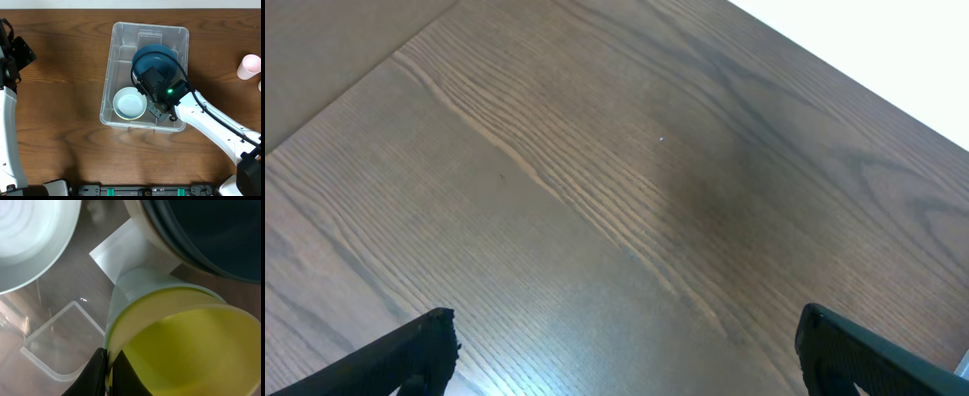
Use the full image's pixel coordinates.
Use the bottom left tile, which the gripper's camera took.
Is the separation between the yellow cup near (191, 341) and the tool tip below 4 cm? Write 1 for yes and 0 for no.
0
